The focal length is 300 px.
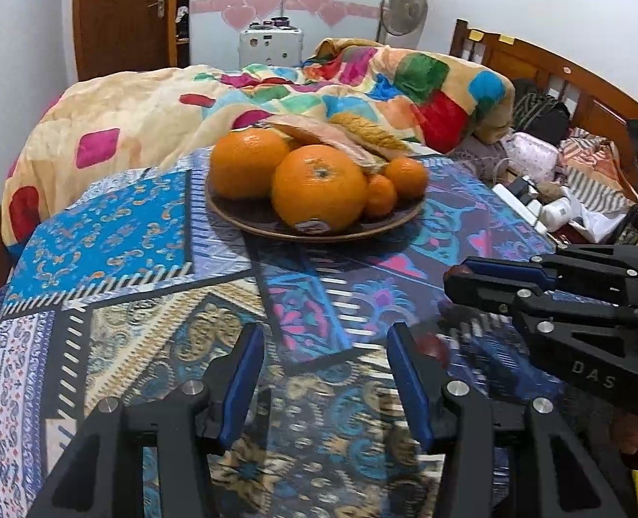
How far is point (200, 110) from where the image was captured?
0.493 m

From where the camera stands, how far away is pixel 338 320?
0.560 feet

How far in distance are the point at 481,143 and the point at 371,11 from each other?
174.8 centimetres

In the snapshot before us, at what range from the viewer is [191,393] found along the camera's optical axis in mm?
72

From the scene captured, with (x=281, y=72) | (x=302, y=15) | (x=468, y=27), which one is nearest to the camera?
(x=281, y=72)

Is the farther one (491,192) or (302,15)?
(302,15)

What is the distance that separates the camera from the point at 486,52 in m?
1.094

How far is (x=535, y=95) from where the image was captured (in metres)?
0.806

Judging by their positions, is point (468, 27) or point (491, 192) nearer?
point (491, 192)

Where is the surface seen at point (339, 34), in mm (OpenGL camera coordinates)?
(134, 1585, -1686)

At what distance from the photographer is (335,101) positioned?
0.580 m

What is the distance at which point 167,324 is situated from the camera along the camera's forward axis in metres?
0.160

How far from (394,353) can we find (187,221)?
0.196 metres

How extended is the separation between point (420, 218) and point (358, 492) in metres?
0.215

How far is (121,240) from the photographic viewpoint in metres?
0.209

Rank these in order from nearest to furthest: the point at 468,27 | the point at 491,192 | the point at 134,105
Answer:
the point at 491,192, the point at 134,105, the point at 468,27

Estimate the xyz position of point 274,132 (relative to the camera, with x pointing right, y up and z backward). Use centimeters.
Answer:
(-3.5, 9.7, -21.3)

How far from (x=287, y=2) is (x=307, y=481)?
222.2cm

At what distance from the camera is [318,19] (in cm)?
156.5

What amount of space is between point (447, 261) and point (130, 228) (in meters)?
0.260

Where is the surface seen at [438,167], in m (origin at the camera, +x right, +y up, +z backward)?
(0.142, 0.108, -0.323)

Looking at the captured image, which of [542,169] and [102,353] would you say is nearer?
[102,353]

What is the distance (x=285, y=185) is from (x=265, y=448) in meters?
0.146
